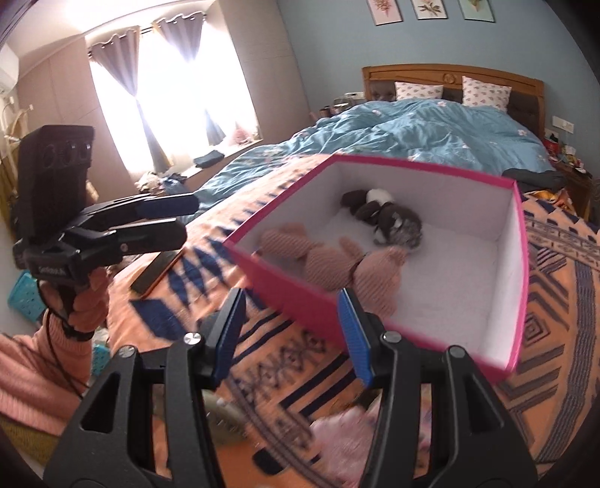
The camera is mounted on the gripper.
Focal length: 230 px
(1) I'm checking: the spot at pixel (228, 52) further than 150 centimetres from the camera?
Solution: Yes
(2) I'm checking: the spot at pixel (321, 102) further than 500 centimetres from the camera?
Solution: No
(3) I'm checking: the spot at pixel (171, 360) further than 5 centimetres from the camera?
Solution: Yes
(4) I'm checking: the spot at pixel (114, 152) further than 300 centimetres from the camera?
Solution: No
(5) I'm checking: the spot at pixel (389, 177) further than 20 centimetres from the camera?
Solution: Yes
